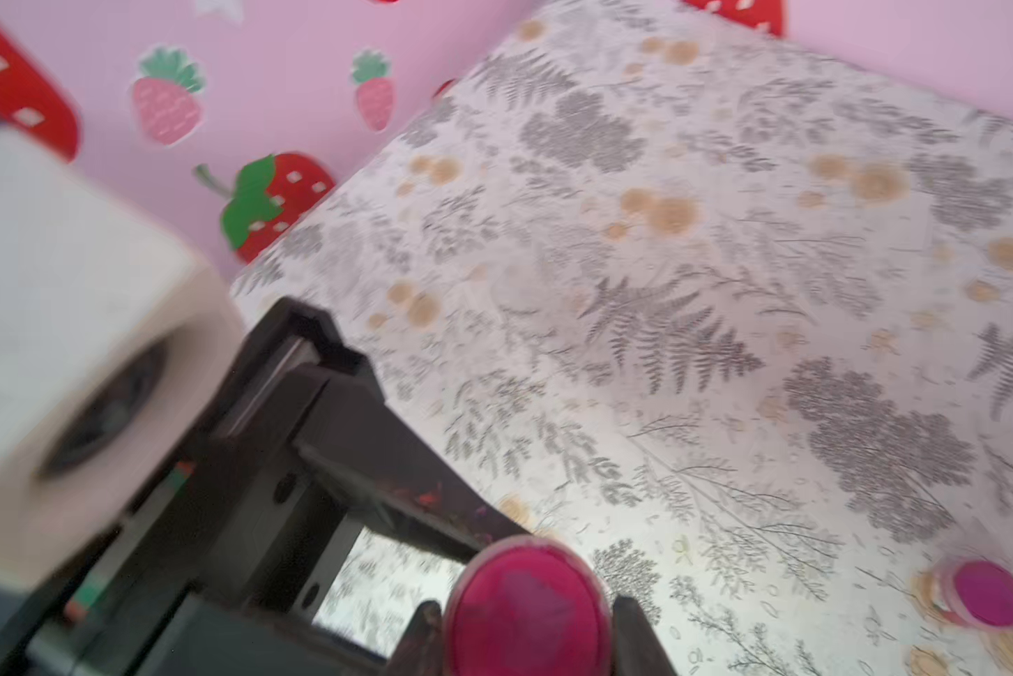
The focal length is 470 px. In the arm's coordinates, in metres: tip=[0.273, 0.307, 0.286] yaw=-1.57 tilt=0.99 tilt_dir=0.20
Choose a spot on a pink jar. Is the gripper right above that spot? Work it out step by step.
Pink jar: at (984, 594)
Where the gripper would land: (526, 630)
Offset right in the picture ~ 0.192 m
Offset up in the picture ~ 0.020 m
Picture right, in the arm's axes = (cos(yaw), sin(yaw)) = (cos(-1.57), sin(-1.57)) = (0.001, -1.000)
Picture up, in the arm's axes = (-sin(yaw), cos(yaw)) = (1.000, 0.001)
Move = offset right * picture right + offset up * picture up = 0.192 * (0.001, -1.000) + 0.020 * (1.000, 0.001) = (0.020, -0.192) m
Target = tip + move = (0.273, 0.307) + (0.020, -0.192) = (0.293, 0.115) m
Length of the move = sqrt(0.020**2 + (-0.192)**2) = 0.193 m
Lined up (within 0.02 m)? 0.193 >= 0.02, so no
